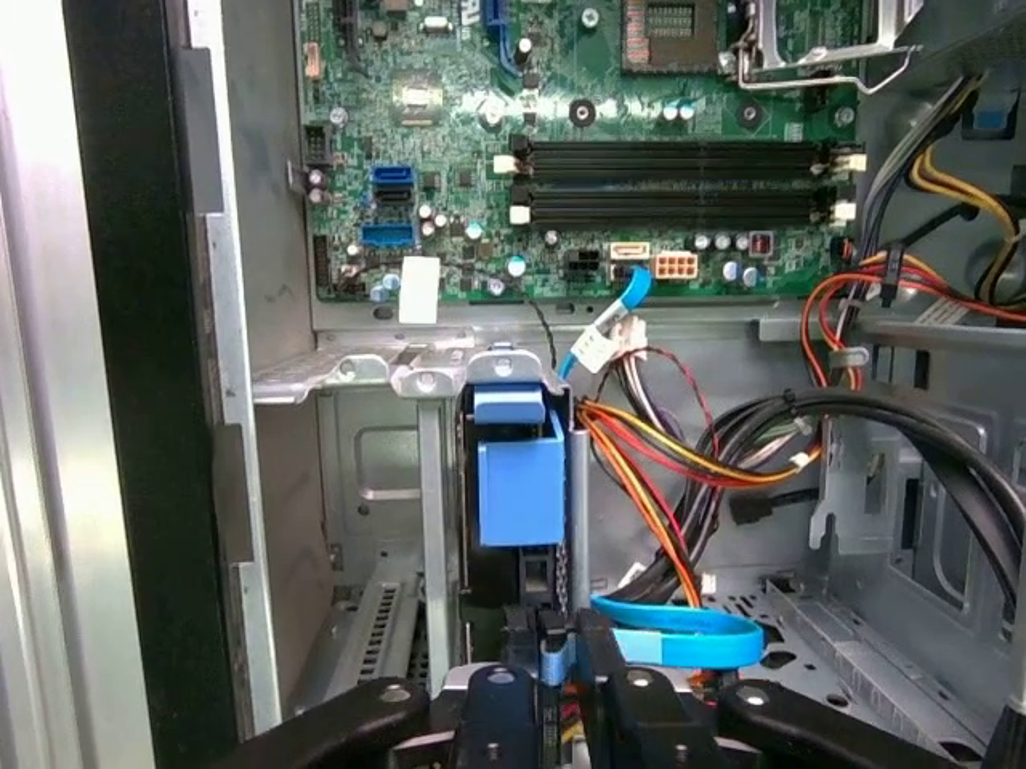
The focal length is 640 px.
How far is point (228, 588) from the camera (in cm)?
14.2
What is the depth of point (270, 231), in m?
0.24
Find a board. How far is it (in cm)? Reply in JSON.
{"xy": [443, 132], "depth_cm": 27.6}
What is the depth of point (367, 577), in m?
0.32
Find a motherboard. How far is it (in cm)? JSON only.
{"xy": [542, 144], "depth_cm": 27.5}
